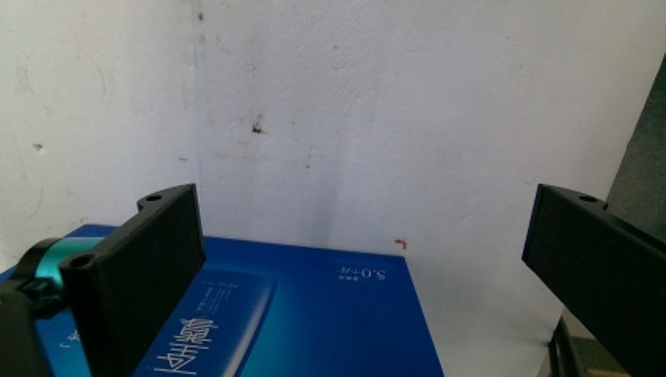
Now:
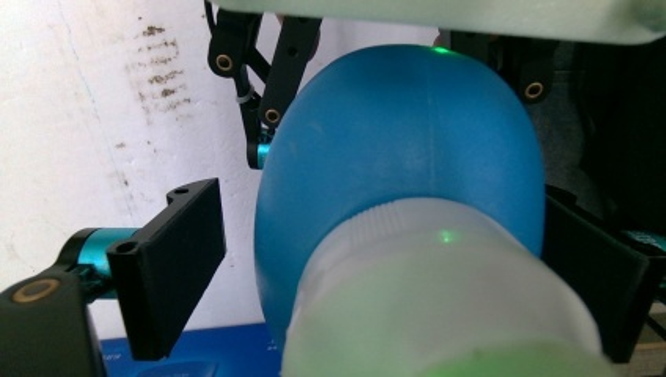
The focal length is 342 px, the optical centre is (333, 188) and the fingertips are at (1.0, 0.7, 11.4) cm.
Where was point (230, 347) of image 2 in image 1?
[290, 265]
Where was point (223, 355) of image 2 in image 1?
[282, 272]
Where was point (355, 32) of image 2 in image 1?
out of view
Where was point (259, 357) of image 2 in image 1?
[329, 285]
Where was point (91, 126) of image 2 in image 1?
out of view
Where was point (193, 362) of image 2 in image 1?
[245, 273]
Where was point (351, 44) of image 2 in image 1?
out of view
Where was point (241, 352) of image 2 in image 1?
[305, 274]
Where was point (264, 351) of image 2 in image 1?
[335, 279]
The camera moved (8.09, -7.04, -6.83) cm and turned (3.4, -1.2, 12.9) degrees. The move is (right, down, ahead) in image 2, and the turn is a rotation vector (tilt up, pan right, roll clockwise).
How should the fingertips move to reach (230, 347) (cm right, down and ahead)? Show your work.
Same point in image 1: (290, 265)
Lens distortion: small
Corrected for the turn = (290, 265) rotated by (-3.4, 1.2, -12.9) degrees = (317, 293)
Shift in x = 317 - 230 = 87 px
Pixels from centre = 317 - 333 = -16 px
Depth = (focal length * move right - pixels from centre * move ahead) / shift = (342 * 8.09 - (-16) * (-6.83)) / 87 = (2766.78 - 109.28) / 87 = 2657.5 / 87 = 30.5 cm
Right of the camera ~ -9.3 cm
Down from the camera ~ 14.4 cm
Offset = (right, down, depth) - fingertips = (-9.3, 14.4, 30.5) - (1.0, 0.7, 11.4) = (-10.3, 13.7, 19.1) cm
If I closed now, would that point be between the fingertips? no
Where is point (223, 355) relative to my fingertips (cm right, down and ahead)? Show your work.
Same point in image 1: (282, 272)
Lens distortion: small
Corrected for the turn = (282, 272) rotated by (-3.4, 1.2, -12.9) degrees = (311, 302)
Shift in x = 311 - 223 = 88 px
Pixels from centre = 311 - 333 = -22 px
Depth = (focal length * move right - pixels from centre * move ahead) / shift = (342 * 8.09 - (-22) * (-6.83)) / 88 = (2766.78 - 150.26) / 88 = 2616.52 / 88 = 29.7 cm
Right of the camera = (x - centre x) * depth / focal length = (223 - 333) * 29.7 / 342 = -9.6 cm
Down from the camera = (y - centre y) * depth / focal length = (355 - 188) * 29.7 / 342 = 14.5 cm
Offset = (right, down, depth) - fingertips = (-9.6, 14.5, 29.7) - (1.0, 0.7, 11.4) = (-10.6, 13.8, 18.3) cm
If I closed now, would that point be between the fingertips? no
